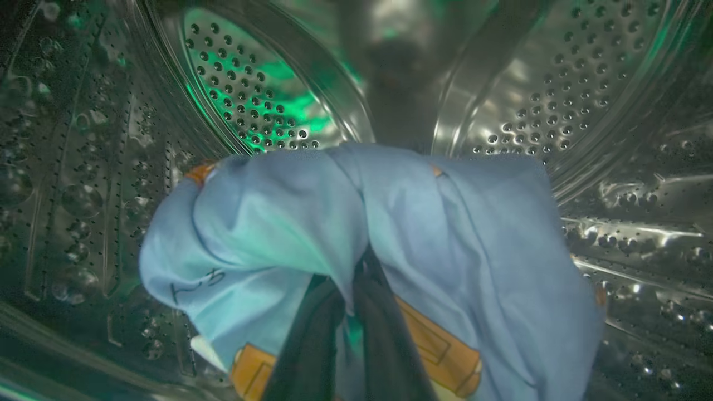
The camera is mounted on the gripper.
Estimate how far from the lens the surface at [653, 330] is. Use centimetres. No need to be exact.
18

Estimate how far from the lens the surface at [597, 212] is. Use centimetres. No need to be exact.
24

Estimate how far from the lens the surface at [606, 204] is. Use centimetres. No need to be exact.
23

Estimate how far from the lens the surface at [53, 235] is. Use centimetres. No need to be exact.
17

